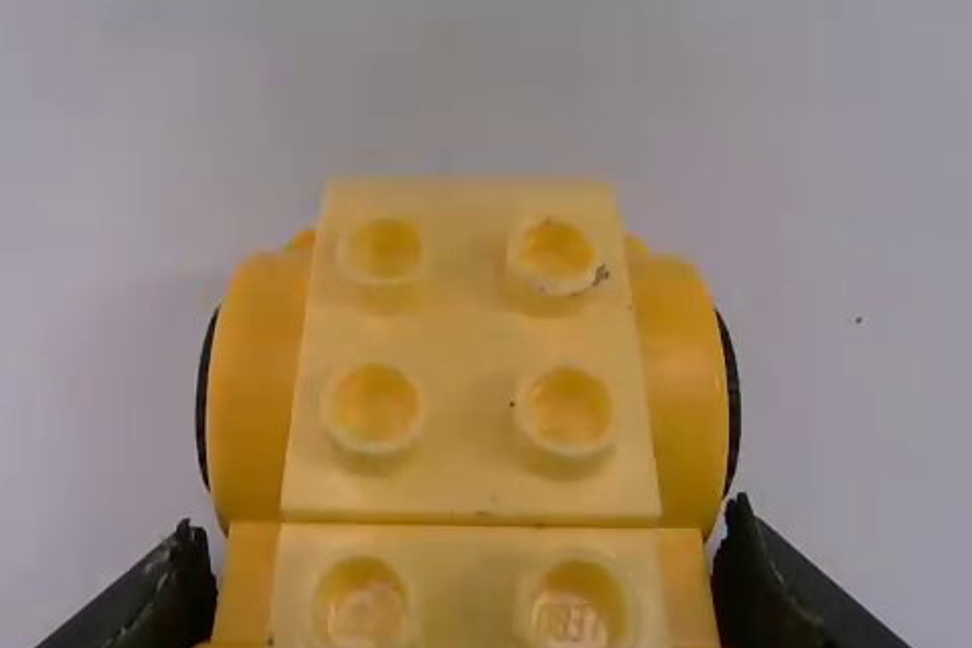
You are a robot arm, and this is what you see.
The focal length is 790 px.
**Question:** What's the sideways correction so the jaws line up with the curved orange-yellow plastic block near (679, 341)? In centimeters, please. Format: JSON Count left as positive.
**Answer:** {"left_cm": -2.5}

